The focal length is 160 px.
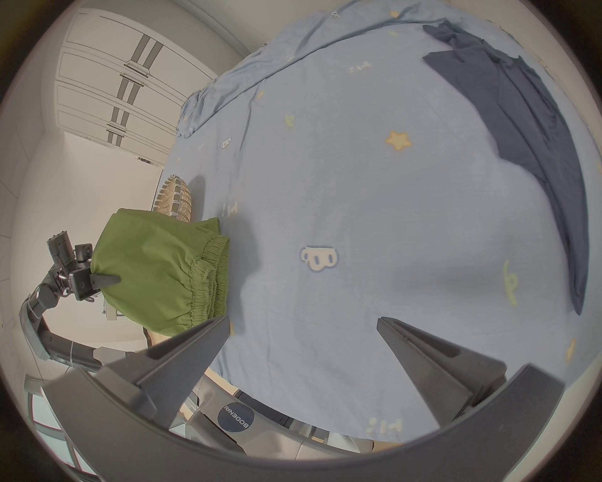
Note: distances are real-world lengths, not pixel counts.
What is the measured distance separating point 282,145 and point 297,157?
0.055 metres

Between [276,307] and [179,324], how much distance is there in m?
0.172

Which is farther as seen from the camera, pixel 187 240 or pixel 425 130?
pixel 187 240

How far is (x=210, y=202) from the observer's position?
38.3 centimetres

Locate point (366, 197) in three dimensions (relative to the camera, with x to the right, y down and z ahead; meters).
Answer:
(0.085, -0.055, 0.196)

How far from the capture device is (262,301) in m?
0.249

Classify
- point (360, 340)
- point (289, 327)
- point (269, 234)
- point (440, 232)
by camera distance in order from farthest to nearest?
1. point (269, 234)
2. point (289, 327)
3. point (360, 340)
4. point (440, 232)

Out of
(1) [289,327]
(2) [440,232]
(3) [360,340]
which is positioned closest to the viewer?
(2) [440,232]

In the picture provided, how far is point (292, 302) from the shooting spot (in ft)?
0.732

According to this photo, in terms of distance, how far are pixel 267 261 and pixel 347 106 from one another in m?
0.305

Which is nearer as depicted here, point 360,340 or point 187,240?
point 360,340

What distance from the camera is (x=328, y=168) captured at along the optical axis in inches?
9.06

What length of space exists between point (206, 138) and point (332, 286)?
69.6cm

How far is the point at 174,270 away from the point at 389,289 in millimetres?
306

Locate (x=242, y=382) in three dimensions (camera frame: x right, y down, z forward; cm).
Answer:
(-11.3, 27.6, 24.5)

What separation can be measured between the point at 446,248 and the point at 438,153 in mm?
123

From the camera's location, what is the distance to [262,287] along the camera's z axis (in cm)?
25.4

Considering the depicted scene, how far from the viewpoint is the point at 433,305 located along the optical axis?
0.138 meters

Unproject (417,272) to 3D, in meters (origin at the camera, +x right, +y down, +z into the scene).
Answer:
(0.129, 0.035, 0.153)

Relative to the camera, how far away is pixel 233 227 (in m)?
0.315

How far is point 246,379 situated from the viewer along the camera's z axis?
0.787 feet

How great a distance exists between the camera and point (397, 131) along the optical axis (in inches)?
7.25
